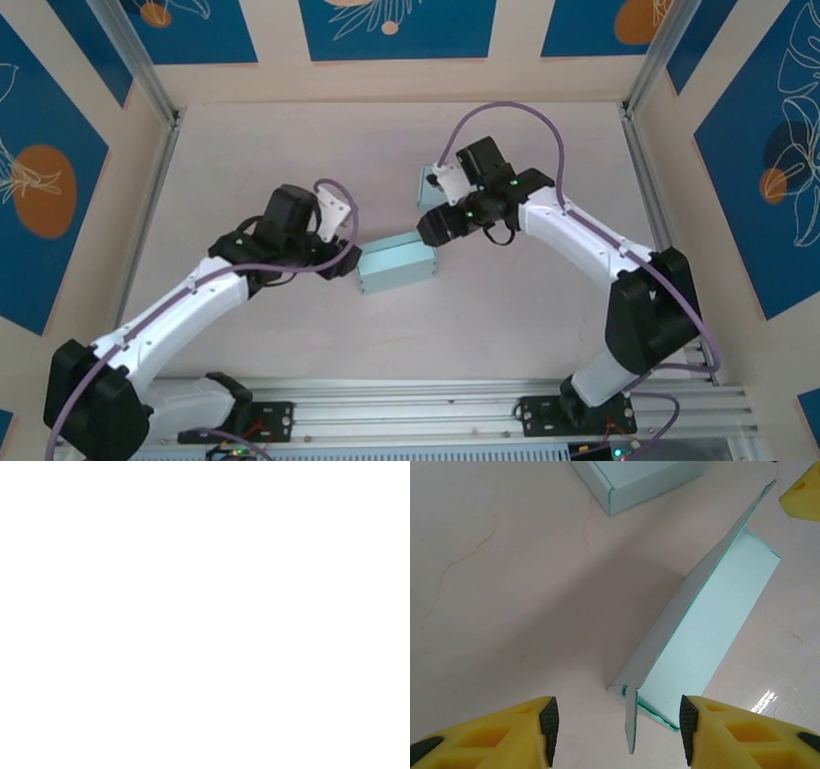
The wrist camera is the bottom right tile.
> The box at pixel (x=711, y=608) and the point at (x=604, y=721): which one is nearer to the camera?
box at pixel (x=711, y=608)
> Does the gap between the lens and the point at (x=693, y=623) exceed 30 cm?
Nope.
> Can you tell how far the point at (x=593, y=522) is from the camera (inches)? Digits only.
12
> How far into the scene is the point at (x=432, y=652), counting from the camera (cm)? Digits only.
24
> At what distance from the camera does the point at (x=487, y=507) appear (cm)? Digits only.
30
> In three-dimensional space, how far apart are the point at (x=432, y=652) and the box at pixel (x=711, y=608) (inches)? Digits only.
10
